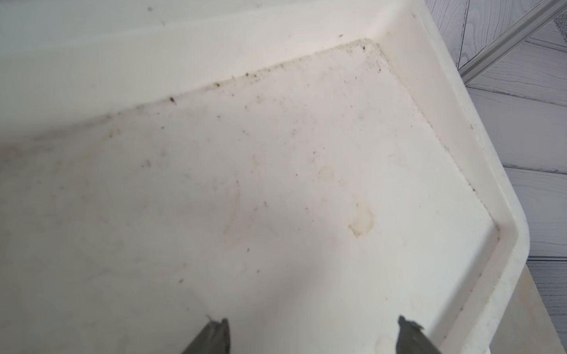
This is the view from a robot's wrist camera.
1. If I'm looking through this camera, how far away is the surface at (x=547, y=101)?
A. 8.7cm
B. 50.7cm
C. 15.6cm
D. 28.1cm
B
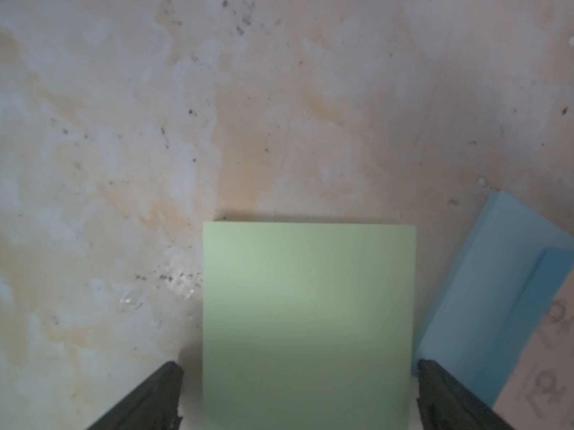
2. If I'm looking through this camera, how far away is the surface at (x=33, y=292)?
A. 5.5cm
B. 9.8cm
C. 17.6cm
B
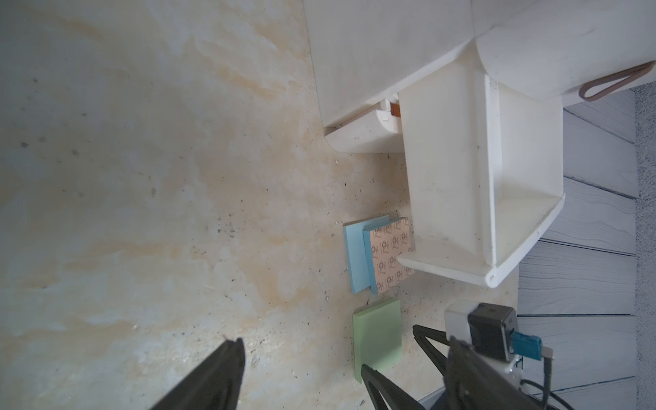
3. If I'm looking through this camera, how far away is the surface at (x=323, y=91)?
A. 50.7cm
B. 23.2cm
B
